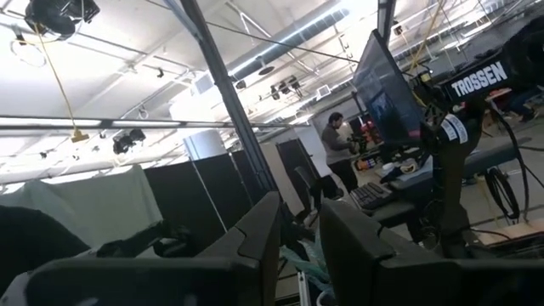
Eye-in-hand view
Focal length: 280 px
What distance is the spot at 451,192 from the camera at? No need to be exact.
The spot at 451,192 is at a depth of 21 inches.

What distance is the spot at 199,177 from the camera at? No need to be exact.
The spot at 199,177 is at a depth of 127 inches.

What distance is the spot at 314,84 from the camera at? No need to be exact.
The spot at 314,84 is at a depth of 193 inches.

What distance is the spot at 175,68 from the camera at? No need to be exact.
The spot at 175,68 is at a depth of 148 inches.

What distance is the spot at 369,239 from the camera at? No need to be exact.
The spot at 369,239 is at a depth of 3 inches.

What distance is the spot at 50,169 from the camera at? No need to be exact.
The spot at 50,169 is at a depth of 160 inches.

